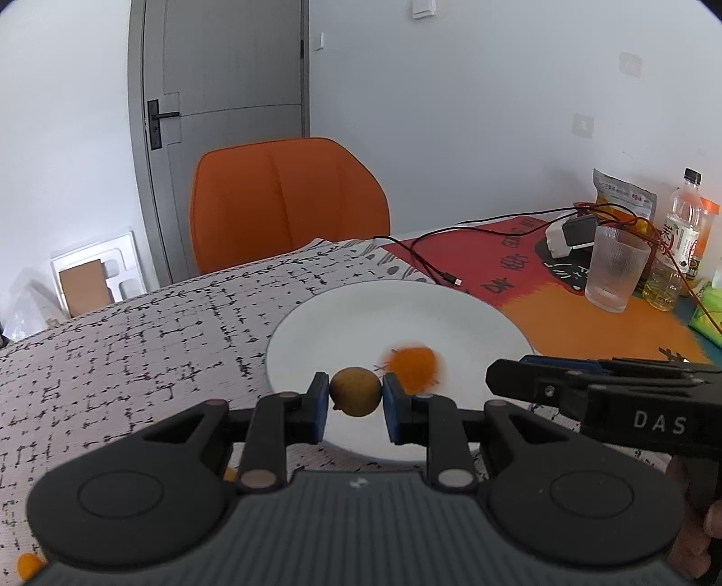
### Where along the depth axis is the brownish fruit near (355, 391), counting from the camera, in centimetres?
13.2

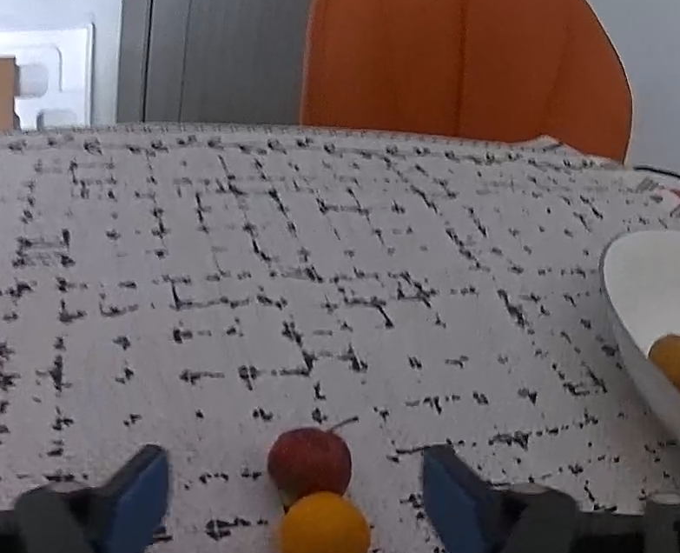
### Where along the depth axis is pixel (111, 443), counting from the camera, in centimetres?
19.0

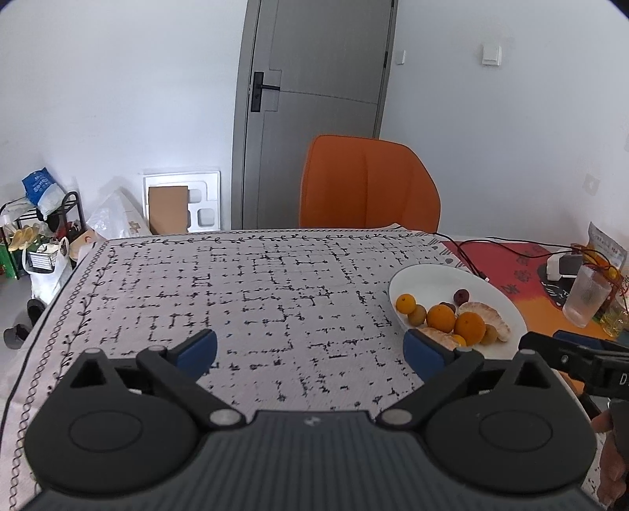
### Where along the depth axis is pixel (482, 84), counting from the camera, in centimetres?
88.2

